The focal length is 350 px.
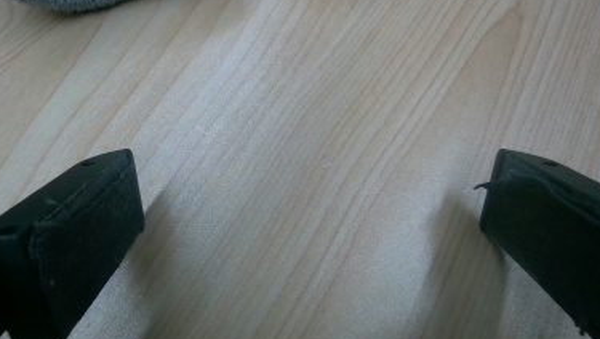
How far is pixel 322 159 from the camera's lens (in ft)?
0.338

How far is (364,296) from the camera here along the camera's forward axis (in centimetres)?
8.9

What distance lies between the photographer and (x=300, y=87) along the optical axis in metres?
0.113

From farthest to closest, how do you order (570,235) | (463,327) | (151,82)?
(151,82), (463,327), (570,235)

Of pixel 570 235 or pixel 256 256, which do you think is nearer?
pixel 570 235

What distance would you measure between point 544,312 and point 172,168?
0.348ft

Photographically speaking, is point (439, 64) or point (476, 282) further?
point (439, 64)

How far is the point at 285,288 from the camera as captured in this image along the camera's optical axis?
89 millimetres

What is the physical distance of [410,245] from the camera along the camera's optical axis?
94 mm

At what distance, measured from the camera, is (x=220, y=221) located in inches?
3.73

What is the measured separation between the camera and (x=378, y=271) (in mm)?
92

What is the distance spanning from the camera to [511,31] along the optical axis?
0.126m

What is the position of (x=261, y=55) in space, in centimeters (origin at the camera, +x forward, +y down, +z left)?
(11.7, -3.9, 1.3)

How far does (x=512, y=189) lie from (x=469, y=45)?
6.6 cm

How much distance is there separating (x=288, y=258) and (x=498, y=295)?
2.16 inches

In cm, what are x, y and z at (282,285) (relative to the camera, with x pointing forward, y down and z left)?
(8.9, 3.0, 0.5)

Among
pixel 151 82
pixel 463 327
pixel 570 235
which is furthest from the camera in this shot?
pixel 151 82

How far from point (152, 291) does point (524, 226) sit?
0.290 ft

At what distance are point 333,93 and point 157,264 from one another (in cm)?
7.3

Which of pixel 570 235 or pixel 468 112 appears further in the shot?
pixel 468 112

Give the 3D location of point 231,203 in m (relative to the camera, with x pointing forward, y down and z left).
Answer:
(0.097, 0.010, 0.019)

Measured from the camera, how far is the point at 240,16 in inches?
4.85
